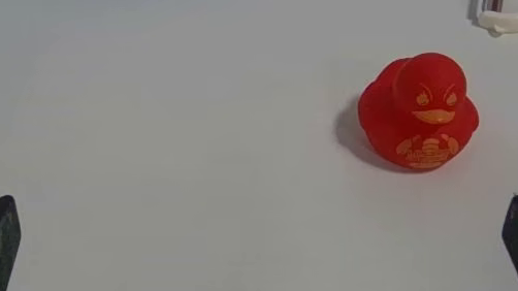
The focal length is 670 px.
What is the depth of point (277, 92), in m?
0.299
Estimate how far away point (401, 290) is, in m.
0.218
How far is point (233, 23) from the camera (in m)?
0.344
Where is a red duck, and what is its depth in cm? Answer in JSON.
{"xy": [416, 106], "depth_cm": 23.8}
